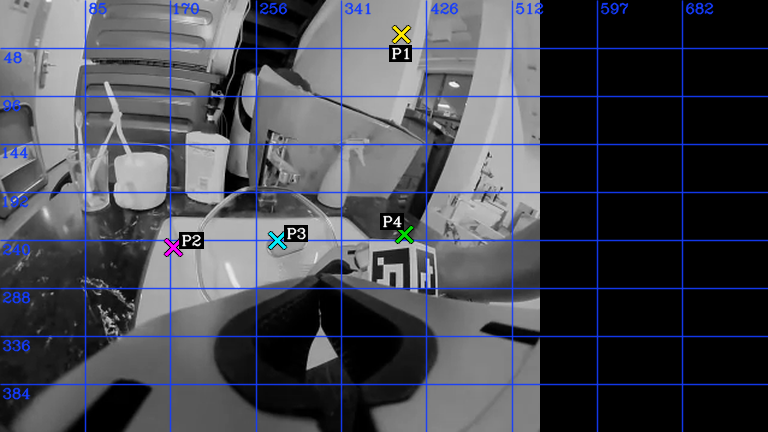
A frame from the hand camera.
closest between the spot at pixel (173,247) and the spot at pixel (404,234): The spot at pixel (173,247).
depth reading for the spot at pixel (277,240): 313 millimetres.
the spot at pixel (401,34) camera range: 486 millimetres.
